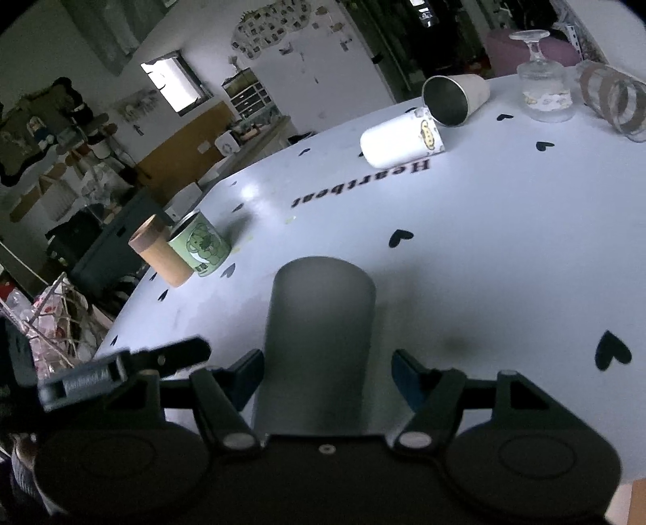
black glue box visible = NO
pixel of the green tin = 200,246
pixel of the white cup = 400,139
